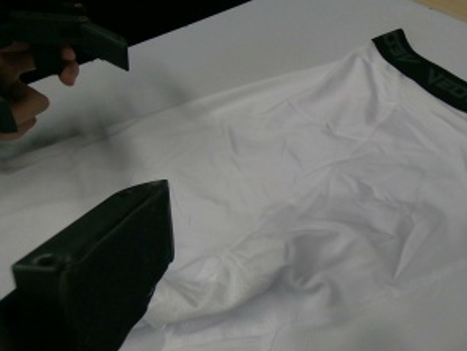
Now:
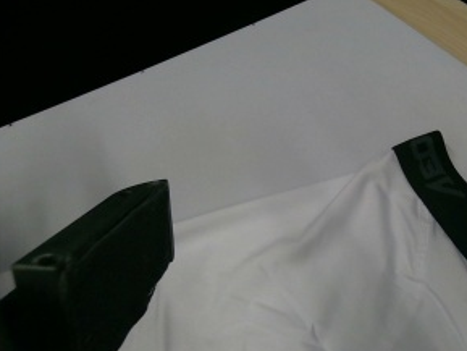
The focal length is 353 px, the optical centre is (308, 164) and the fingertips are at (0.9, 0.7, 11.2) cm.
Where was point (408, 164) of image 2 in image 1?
[382, 48]
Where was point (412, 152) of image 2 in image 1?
[385, 41]
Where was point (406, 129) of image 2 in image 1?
[379, 29]
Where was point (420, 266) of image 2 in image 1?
[394, 93]
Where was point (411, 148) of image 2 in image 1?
[383, 39]
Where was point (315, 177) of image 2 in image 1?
[315, 62]
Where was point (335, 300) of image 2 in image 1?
[333, 123]
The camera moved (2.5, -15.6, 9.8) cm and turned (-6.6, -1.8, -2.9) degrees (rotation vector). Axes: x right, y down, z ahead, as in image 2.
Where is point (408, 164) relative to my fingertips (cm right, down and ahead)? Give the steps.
Match in image 1: (382, 48)
Lens distortion: small
With the camera's turn undone = (382, 48) rotated by (6.6, 1.8, 2.9) degrees = (405, 4)
Parallax in y = 4 - 164 = -160 px
Pixels from centre = 4 - 164 = -160 px
Depth = (focal length * move down - pixels from centre * move ahead) / parallax = (353 * (-15.6) - (-160) * 9.8) / (-160) = (-5506.8 - (-1568)) / (-160) = -3938.8 / (-160) = 24.6 cm
Right of the camera = (x - centre x) * depth / focal length = (408 - 308) * 24.6 / 353 = 7.0 cm
Down from the camera = (y - centre y) * depth / focal length = (164 - 164) * 24.6 / 353 = 0.0 cm
Offset = (right, down, depth) - fingertips = (7.0, 0.0, 24.6) - (0.9, 0.7, 11.2) = (6.1, -0.7, 13.4) cm
Between the fingers? no
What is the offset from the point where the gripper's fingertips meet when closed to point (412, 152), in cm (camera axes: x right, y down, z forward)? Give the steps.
Match in image 1: (385, 41)
Lens distortion: small
With the camera's turn undone = (385, 41) rotated by (6.6, 1.8, 2.9) degrees = (408, -3)
Parallax in y = -3 - 152 = -155 px
Pixels from centre = -3 - 164 = -167 px
Depth = (focal length * move down - pixels from centre * move ahead) / parallax = (353 * (-15.6) - (-167) * 9.8) / (-155) = (-5506.8 - (-1636.6)) / (-155) = -3870.2 / (-155) = 25.0 cm
Right of the camera = (x - centre x) * depth / focal length = (412 - 308) * 25.0 / 353 = 7.4 cm
Down from the camera = (y - centre y) * depth / focal length = (152 - 164) * 25.0 / 353 = -0.8 cm
Offset = (right, down, depth) - fingertips = (7.4, -0.8, 25.0) - (0.9, 0.7, 11.2) = (6.5, -1.5, 13.8) cm
Between the fingers? no
